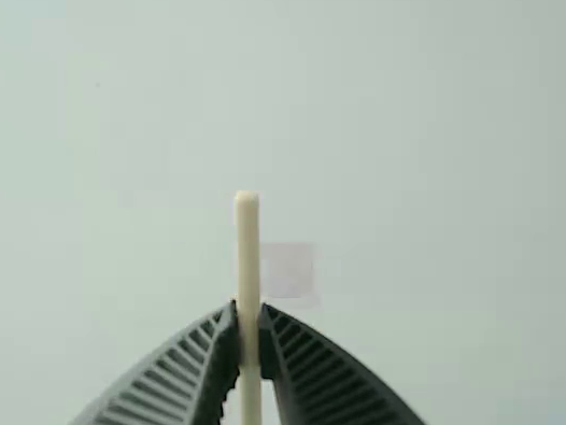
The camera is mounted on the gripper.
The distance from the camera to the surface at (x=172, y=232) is 49.9 cm.
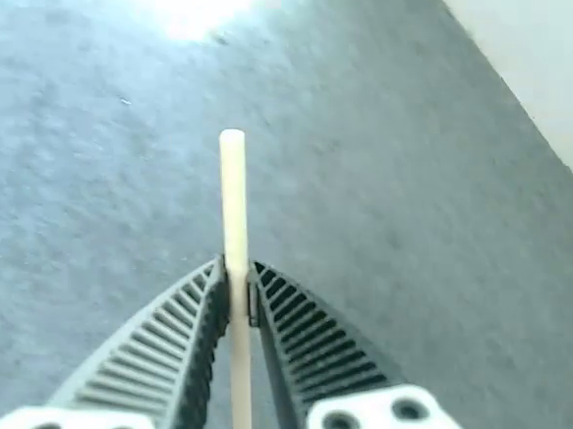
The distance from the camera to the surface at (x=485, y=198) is 36.4 cm.
